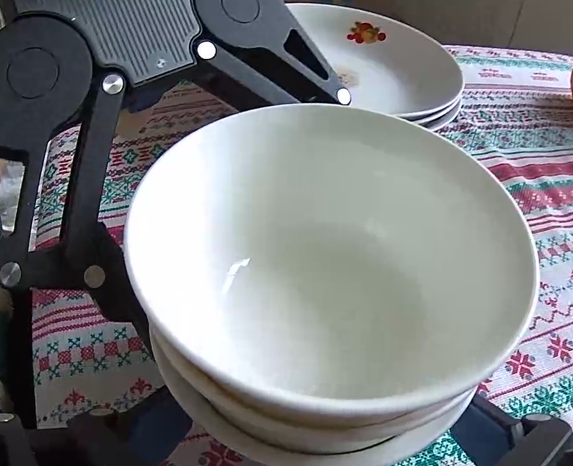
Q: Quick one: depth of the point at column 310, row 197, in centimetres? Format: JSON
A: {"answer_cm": 16}
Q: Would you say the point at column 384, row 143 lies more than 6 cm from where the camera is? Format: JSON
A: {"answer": true}
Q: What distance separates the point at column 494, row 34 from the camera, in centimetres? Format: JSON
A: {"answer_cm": 126}
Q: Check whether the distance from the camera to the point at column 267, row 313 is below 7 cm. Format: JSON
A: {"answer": false}
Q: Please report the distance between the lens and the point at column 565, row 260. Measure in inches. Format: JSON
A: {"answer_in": 10}
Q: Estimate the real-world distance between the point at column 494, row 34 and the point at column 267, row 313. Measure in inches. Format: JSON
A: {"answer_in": 57}
